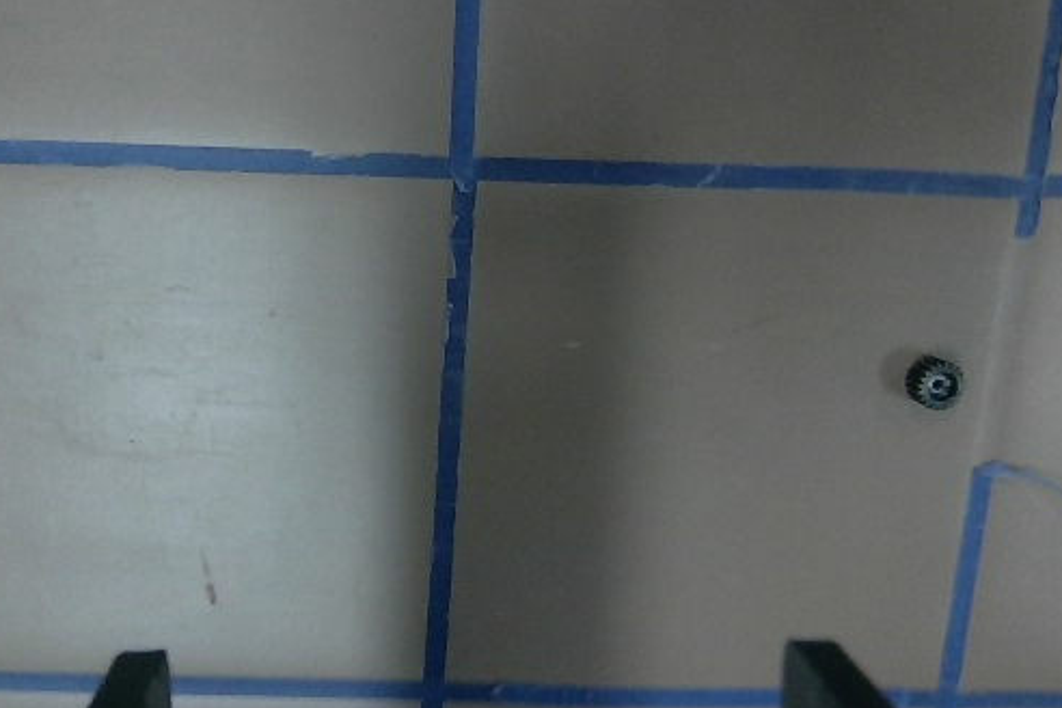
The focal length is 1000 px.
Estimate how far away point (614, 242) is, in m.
0.427
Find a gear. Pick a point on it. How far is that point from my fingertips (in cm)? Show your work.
Where the fingertips would meet: at (469, 667), depth ≈ 16.0 cm
Gear: at (935, 378), depth ≈ 43.4 cm
Ahead = object depth - fingertip depth = 43.4 - 16.0 = 27.4 cm
Right of the fingertips ≈ 22.3 cm
Down from the fingertips ≈ -2.7 cm
Distance = √(ahead² + right² + down²) = √(27.4² + 22.3² + (-2.7)²) = 35.4 cm
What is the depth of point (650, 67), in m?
0.413
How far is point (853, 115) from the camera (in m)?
0.418
